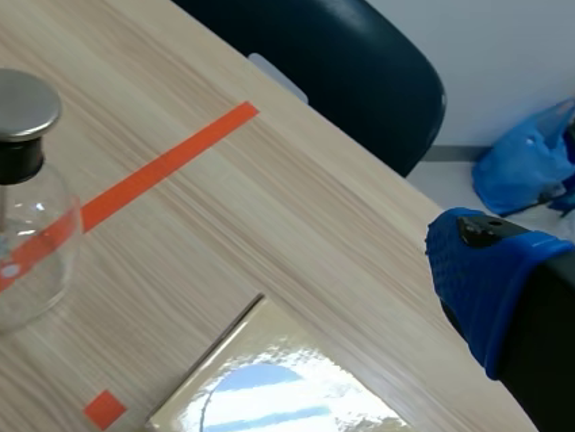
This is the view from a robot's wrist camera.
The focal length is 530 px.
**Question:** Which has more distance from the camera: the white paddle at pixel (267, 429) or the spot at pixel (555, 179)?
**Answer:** the spot at pixel (555, 179)

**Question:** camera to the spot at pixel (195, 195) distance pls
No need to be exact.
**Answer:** 47 cm

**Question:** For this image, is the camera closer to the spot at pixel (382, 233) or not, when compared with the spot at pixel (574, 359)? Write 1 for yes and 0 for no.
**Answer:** 0

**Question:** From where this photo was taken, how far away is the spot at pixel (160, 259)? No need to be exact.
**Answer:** 41 cm

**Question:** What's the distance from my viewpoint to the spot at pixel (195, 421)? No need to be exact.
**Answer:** 25 cm

